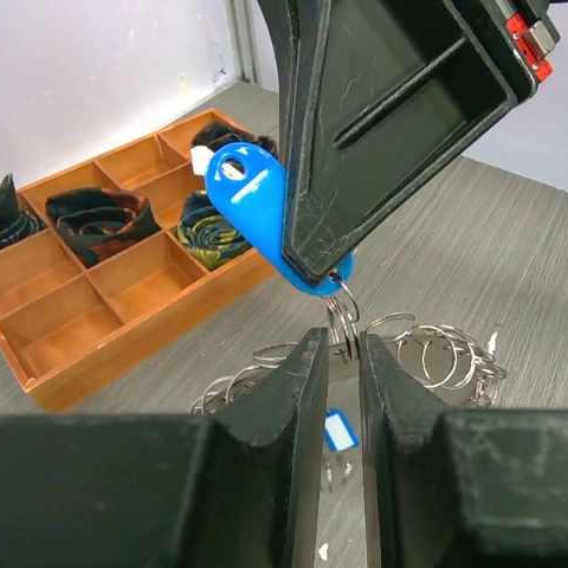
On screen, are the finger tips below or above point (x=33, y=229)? below
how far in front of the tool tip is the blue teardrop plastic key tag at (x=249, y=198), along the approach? about 1.1 cm
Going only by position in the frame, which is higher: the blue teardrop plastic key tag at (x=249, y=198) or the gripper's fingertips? the blue teardrop plastic key tag at (x=249, y=198)
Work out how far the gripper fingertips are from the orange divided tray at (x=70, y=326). about 40.1 cm
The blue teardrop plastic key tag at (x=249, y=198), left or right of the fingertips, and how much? 2.3 cm to the left
